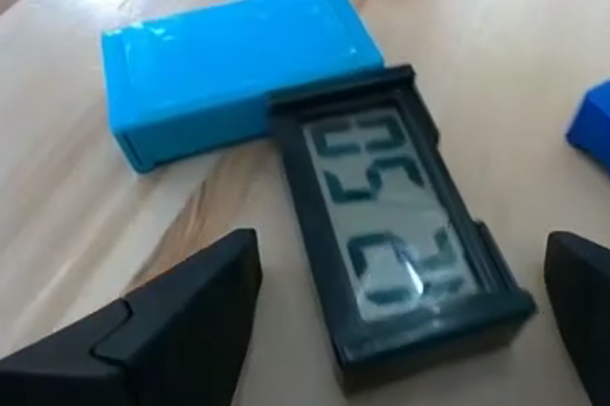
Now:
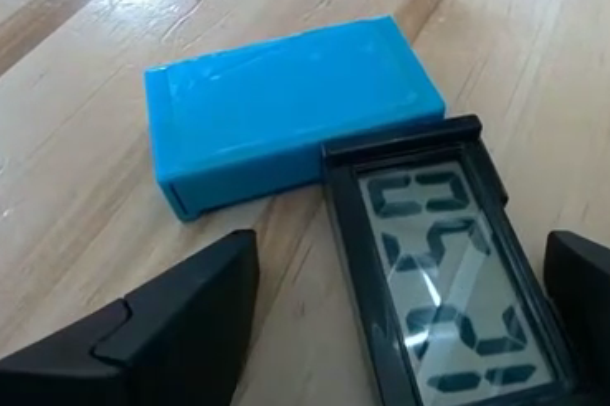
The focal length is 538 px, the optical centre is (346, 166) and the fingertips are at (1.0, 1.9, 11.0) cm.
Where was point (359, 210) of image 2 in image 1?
[303, 153]
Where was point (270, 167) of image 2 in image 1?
[219, 117]
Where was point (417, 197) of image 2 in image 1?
[357, 139]
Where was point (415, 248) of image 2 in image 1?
[354, 184]
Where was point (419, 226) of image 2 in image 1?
[358, 165]
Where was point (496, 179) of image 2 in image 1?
[429, 119]
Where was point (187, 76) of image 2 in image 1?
[141, 36]
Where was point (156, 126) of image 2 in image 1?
[112, 82]
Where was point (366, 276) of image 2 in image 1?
[310, 211]
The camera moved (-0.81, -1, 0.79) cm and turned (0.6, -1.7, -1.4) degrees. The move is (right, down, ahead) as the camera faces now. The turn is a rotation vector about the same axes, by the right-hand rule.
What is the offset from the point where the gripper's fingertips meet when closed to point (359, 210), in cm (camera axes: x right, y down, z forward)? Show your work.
Match in image 1: (303, 153)
Lens distortion: small
Without the rotation = (303, 153) rotated by (-0.6, 1.7, 1.4) degrees = (319, 158)
Parallax in y = 158 - 210 = -52 px
Pixels from centre = 158 - 166 = -8 px
Depth = (focal length · move down - pixels from centre · move ahead) / parallax = (538 · (-1) - (-8) · 0.79) / (-52) = (-538 - (-6.32)) / (-52) = -531.68 / (-52) = 10.2 cm
Right of the camera = (x - centre x) · depth / focal length = (359 - 346) · 10.2 / 538 = 0.2 cm
Down from the camera = (y - centre y) · depth / focal length = (210 - 166) · 10.2 / 538 = 0.8 cm
Offset = (right, down, depth) - fingertips = (0.2, 0.8, 10.2) - (1.0, 1.9, 11.0) = (-0.8, -1.1, -0.8) cm
Between the fingers? maybe
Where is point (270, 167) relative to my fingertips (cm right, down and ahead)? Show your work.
Match in image 1: (219, 117)
Lens distortion: small
Without the rotation = (219, 117) rotated by (-0.6, 1.7, 1.4) degrees = (237, 120)
Parallax in y = 120 - 167 = -47 px
Pixels from centre = 120 - 166 = -46 px
Depth = (focal length · move down - pixels from centre · move ahead) / parallax = (538 · (-1) - (-46) · 0.79) / (-47) = (-538 - (-36.34)) / (-47) = -501.66 / (-47) = 10.7 cm
Right of the camera = (x - centre x) · depth / focal length = (270 - 346) · 10.7 / 538 = -1.5 cm
Down from the camera = (y - centre y) · depth / focal length = (167 - 166) · 10.7 / 538 = 0.0 cm
Offset = (right, down, depth) - fingertips = (-1.5, 0.0, 10.7) - (1.0, 1.9, 11.0) = (-2.5, -1.9, -0.3) cm
Between the fingers? no
